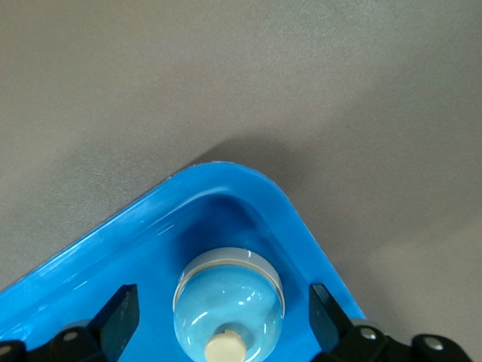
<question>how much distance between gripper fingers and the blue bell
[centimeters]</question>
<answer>2 centimeters.</answer>
